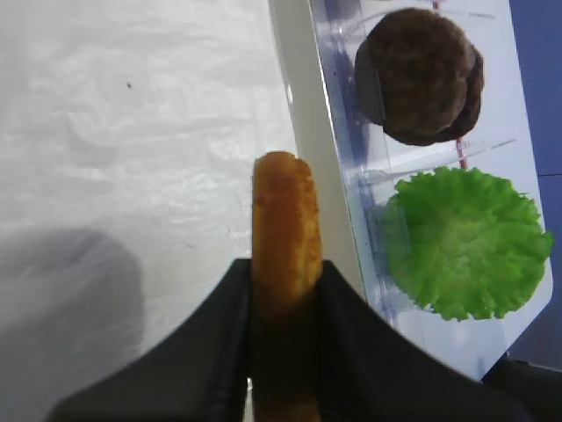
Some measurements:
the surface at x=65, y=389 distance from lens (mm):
192
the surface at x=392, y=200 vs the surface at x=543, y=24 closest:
surface at x=392, y=200
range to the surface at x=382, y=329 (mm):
81
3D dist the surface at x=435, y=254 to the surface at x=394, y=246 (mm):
31
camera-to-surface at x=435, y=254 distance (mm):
328
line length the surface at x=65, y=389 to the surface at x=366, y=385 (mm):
181
